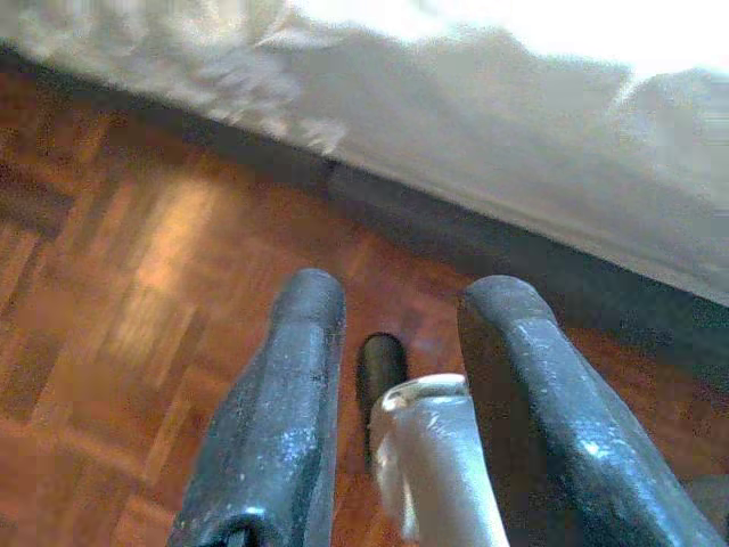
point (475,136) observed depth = 30 centimeters
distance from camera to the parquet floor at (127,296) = 67 centimeters
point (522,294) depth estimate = 9 centimeters
